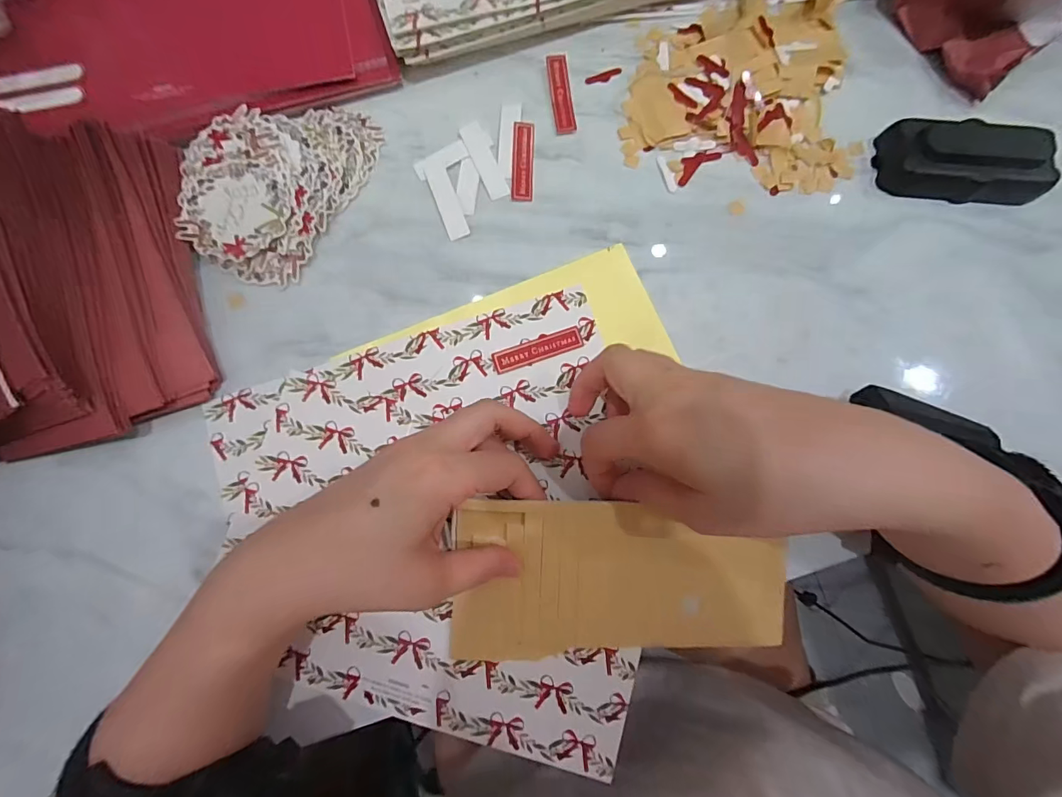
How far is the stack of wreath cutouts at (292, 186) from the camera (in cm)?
30.8
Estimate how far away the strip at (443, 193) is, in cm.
31.1
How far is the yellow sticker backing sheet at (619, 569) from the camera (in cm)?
25.7
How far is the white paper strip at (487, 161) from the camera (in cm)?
31.7
